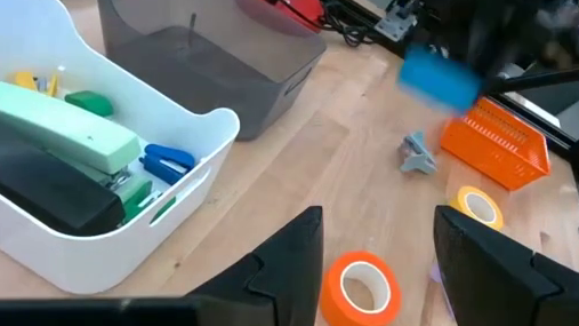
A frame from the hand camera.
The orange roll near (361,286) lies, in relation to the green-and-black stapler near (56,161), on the right side of it in the image.
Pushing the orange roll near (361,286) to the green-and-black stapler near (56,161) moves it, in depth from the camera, closer
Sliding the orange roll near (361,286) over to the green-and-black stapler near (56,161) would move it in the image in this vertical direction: up.
